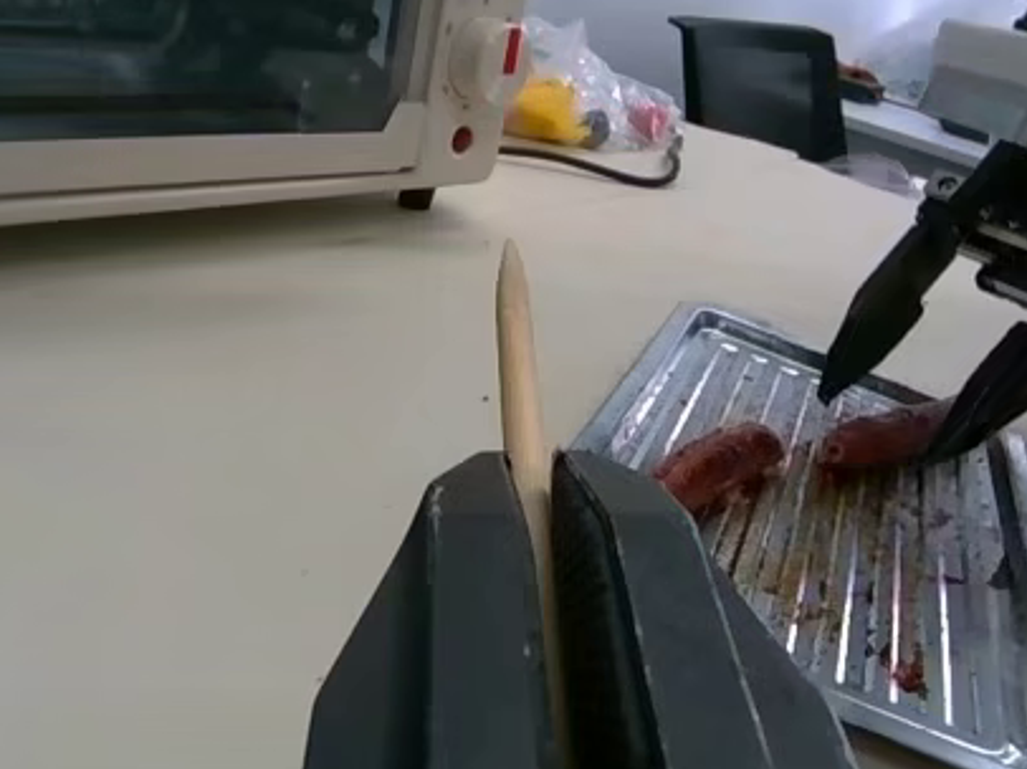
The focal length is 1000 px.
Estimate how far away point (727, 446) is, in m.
0.306
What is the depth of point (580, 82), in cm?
72.7
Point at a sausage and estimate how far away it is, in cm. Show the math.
Position in the image: (724, 461)
Opposite edges: (708, 436), (735, 493)
Apparent span = √((735 - 708)² + (493 - 436)²) = 63 px
True span ≈ 2.0 cm
Depth = focal length · true span / apparent span = 1000 · 2.0 / 63 = 31.7 cm
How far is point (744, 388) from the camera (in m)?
0.384
